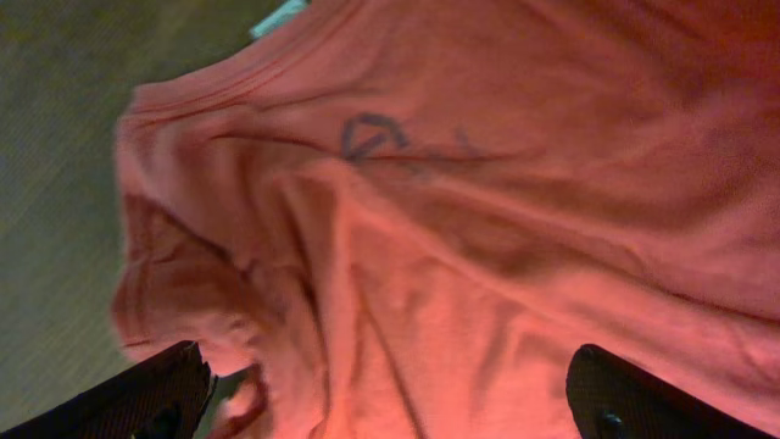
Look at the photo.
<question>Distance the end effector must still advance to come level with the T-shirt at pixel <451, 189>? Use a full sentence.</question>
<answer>The T-shirt at pixel <451, 189> lies ahead of the gripper tips, along the gripper axis, by 12.3 cm.</answer>
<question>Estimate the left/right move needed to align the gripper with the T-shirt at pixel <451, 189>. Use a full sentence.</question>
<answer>The lateral offset of the T-shirt at pixel <451, 189> from the gripper fingertips is 3.3 cm right.</answer>
